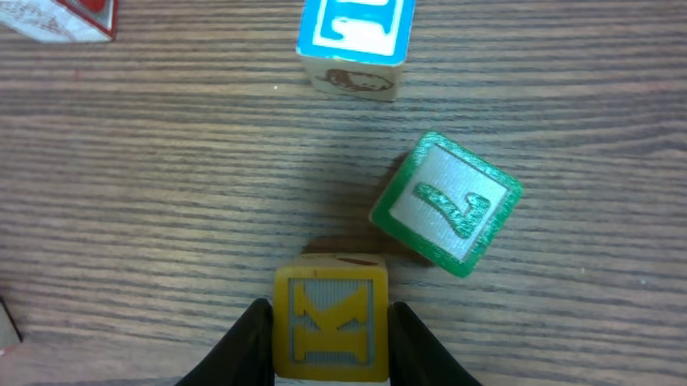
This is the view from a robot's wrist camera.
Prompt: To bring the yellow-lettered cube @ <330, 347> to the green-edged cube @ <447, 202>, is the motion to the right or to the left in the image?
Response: right

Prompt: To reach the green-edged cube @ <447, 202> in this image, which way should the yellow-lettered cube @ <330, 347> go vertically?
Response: up

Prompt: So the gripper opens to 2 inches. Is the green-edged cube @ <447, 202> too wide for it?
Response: no

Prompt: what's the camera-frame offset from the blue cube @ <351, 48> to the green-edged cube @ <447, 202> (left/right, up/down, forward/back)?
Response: 1.0 inches to the right; 1.6 inches down; 0.2 inches back

